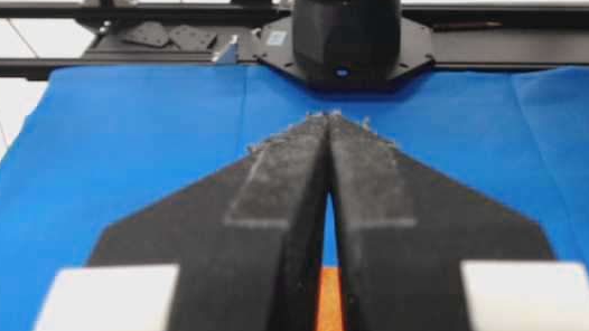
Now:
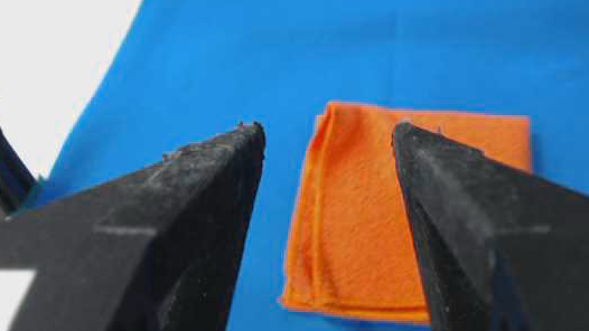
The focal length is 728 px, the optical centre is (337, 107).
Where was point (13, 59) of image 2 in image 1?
out of view
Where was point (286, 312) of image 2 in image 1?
out of view
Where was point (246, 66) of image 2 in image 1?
[88, 231]
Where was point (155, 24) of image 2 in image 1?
out of view
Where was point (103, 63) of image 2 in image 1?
out of view
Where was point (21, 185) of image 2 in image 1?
out of view
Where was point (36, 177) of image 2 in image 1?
out of view
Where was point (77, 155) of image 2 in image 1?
out of view
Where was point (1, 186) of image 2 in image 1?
out of view
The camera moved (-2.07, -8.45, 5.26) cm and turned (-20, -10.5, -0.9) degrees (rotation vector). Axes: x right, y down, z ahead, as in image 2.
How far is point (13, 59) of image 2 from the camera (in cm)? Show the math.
Same point in image 1: out of view, so can't triangulate
Depth ≈ 63.2 cm
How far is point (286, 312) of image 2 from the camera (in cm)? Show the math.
Same point in image 1: out of view, so can't triangulate
Depth ≈ 43.7 cm
